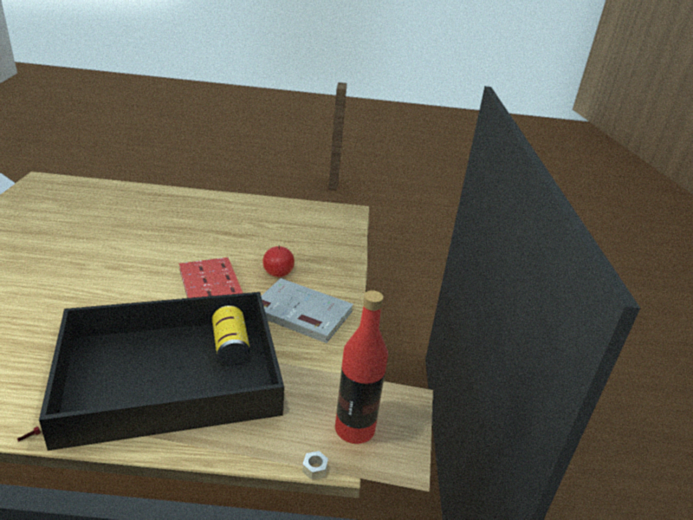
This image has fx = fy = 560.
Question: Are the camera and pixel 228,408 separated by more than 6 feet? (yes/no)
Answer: no

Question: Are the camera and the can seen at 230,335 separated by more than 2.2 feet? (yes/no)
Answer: yes

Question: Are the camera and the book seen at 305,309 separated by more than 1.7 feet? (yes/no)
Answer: yes

